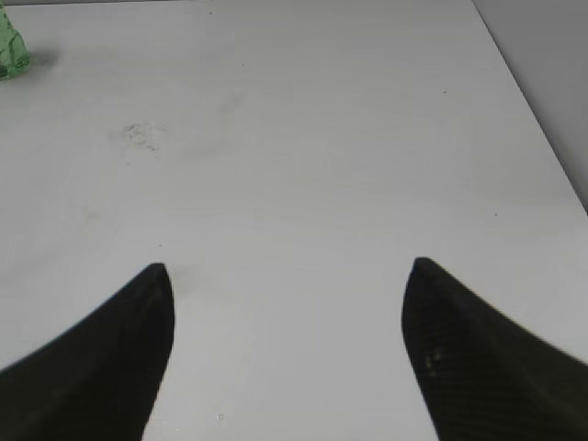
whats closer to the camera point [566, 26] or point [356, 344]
point [356, 344]
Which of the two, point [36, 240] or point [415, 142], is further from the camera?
point [415, 142]
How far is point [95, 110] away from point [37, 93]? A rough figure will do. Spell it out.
eight centimetres
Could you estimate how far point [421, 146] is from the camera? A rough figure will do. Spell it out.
forty-six centimetres
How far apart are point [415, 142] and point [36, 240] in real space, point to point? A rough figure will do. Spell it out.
thirty-seven centimetres
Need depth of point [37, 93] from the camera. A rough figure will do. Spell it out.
fifty-one centimetres
